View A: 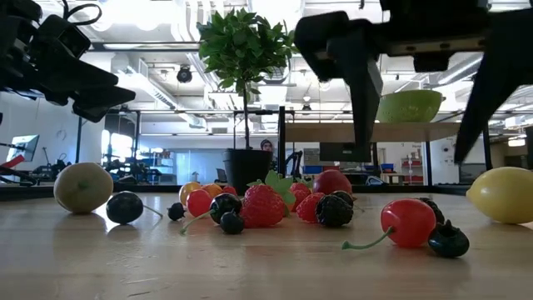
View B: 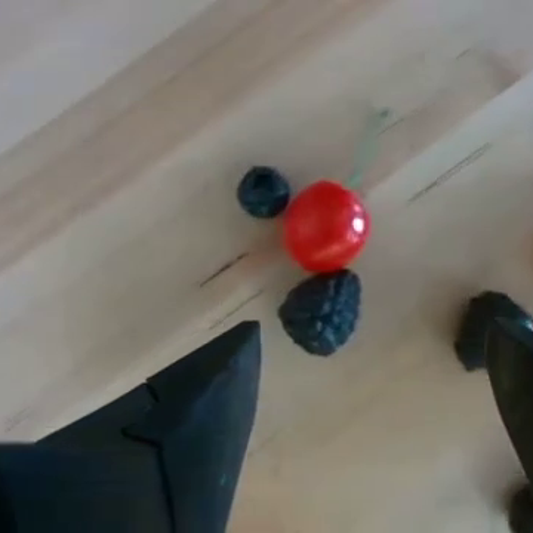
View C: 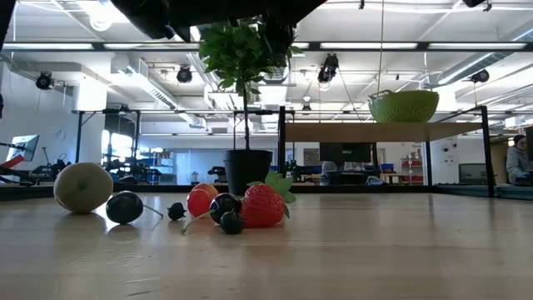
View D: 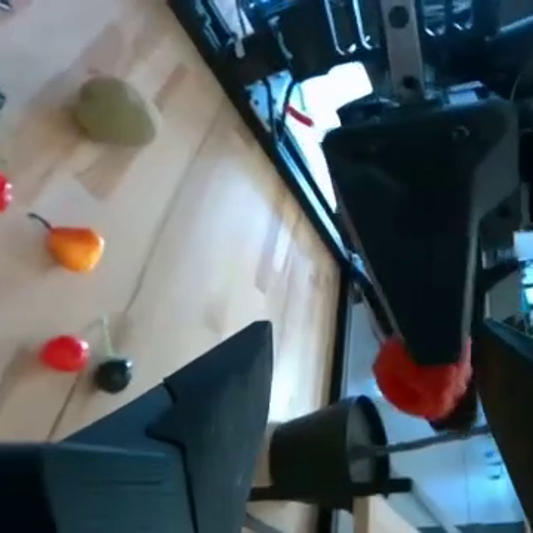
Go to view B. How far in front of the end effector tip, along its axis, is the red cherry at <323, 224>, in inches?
1.4 inches
